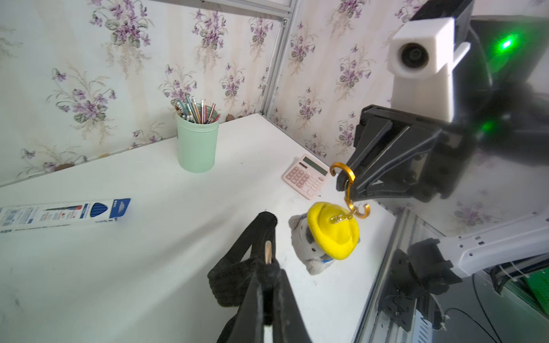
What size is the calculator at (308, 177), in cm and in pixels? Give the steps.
Real span ≈ 11.5 cm
Opposite edges: (293, 165), (320, 186)
Span in pixels = √((320 − 293)² + (186 − 165)²) = 34 px
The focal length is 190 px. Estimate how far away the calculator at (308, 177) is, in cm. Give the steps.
Distance from the camera = focal length × real span ÷ span in pixels = 190 × 11.5 ÷ 34 = 64.3 cm
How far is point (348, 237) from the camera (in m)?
0.159
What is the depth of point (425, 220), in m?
0.702
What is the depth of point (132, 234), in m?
0.404
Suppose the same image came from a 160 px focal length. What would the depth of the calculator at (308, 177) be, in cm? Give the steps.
Distance from the camera = focal length × real span ÷ span in pixels = 160 × 11.5 ÷ 34 = 54.1 cm
